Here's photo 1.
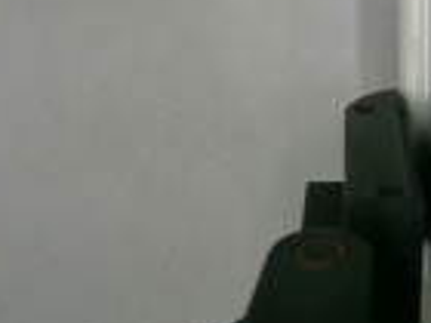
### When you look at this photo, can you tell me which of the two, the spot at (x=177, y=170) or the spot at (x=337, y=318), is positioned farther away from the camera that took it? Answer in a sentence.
Of the spot at (x=177, y=170) and the spot at (x=337, y=318), the camera is farther from the spot at (x=177, y=170).

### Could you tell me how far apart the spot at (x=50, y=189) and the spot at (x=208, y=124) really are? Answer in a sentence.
The actual distance between the spot at (x=50, y=189) and the spot at (x=208, y=124) is close to 3.3 cm.

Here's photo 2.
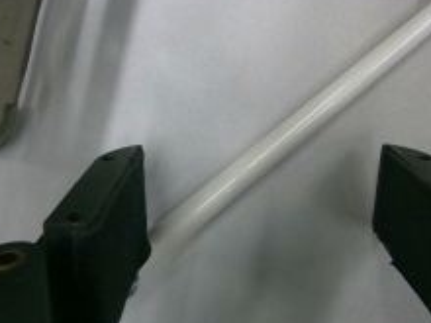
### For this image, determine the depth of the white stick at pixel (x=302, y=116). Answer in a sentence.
Seen from the camera, the white stick at pixel (x=302, y=116) lies at a depth of 10.9 cm.

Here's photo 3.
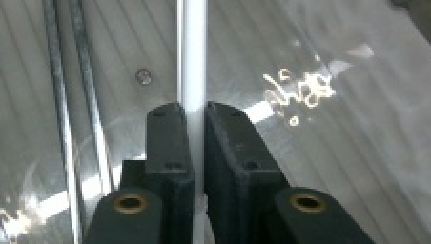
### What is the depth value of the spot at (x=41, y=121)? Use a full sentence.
The distance from the camera to the spot at (x=41, y=121) comes out to 16.5 cm.

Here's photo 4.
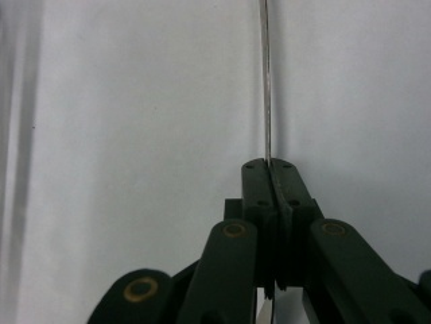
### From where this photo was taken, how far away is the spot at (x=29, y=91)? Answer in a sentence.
Looking through the camera, the spot at (x=29, y=91) is about 13.9 cm away.

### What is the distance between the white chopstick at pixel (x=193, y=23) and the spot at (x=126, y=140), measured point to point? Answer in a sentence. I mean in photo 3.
distance from the white chopstick at pixel (x=193, y=23) to the spot at (x=126, y=140) is roughly 9.1 cm

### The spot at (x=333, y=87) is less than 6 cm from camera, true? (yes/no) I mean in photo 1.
No.

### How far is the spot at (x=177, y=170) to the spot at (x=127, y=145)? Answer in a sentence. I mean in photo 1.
The distance from the spot at (x=177, y=170) to the spot at (x=127, y=145) is 1.0 cm.

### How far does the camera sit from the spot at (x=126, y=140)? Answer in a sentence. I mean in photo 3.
The z-distance from the camera to the spot at (x=126, y=140) is 16.7 cm.

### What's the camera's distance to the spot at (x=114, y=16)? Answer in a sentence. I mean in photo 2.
The camera sees the spot at (x=114, y=16) at a depth of 11.1 cm.

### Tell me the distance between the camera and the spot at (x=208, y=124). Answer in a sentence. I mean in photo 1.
The spot at (x=208, y=124) has a depth from the camera of 12.6 cm.

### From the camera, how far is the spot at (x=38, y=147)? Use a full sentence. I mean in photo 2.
The distance from the camera to the spot at (x=38, y=147) comes out to 11.3 cm.

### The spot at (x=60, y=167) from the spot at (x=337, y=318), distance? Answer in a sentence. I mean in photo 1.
Measured in 3D, the distance from the spot at (x=60, y=167) to the spot at (x=337, y=318) is 8.7 cm.

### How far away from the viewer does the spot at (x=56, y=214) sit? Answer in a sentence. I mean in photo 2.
The distance from the camera to the spot at (x=56, y=214) is 6.8 cm.

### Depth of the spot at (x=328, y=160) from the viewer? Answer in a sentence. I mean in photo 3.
The z-distance from the camera to the spot at (x=328, y=160) is 17.5 cm.

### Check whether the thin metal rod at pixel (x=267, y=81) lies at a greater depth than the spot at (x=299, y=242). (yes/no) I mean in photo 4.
Yes.

